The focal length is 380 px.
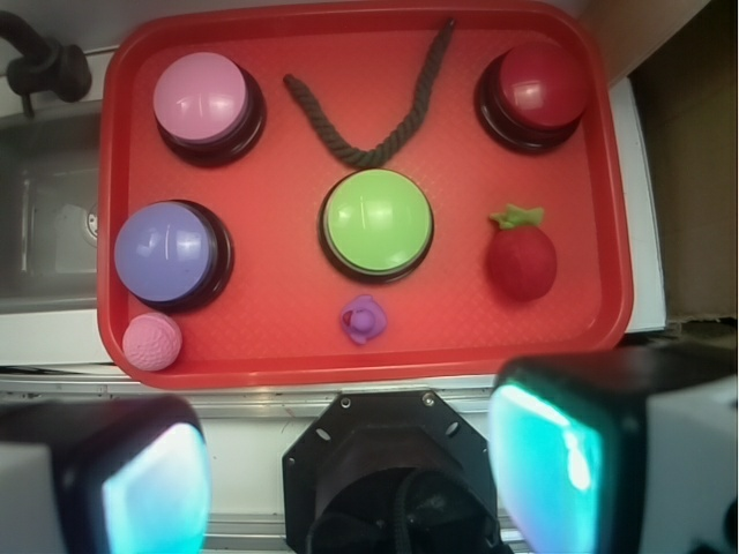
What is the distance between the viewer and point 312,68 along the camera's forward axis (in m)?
0.31

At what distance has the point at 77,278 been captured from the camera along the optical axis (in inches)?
11.70

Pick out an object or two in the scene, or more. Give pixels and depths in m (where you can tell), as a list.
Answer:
- pink button (203, 99): 0.278 m
- red button (537, 84): 0.277 m
- rope (367, 157)
- green button (377, 221): 0.276 m
- small purple duck (364, 319): 0.285 m
- lilac-blue button (168, 248): 0.263 m

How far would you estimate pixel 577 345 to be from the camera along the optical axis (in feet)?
0.97

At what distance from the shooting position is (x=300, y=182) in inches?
11.97

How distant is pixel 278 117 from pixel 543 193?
225mm

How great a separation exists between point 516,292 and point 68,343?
1.162ft

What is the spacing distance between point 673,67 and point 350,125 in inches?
10.92

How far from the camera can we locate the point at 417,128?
0.31m

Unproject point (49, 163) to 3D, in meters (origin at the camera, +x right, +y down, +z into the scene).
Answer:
(-0.257, -0.101, 0.303)

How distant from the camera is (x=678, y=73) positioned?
0.924 ft

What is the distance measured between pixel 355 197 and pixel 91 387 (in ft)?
0.84

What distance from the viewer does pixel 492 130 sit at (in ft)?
0.99

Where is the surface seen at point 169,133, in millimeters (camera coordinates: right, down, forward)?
(-138, -113, 281)

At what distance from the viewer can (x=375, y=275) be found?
11.20 inches
